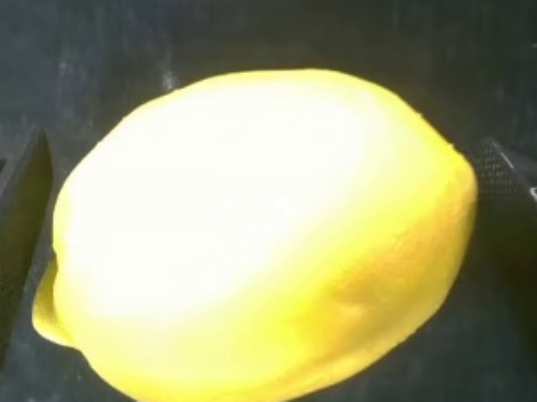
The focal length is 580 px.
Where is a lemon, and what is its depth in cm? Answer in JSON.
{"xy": [264, 209], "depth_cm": 9.4}
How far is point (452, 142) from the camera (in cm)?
13.9
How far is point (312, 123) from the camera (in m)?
0.10
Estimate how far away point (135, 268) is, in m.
0.10
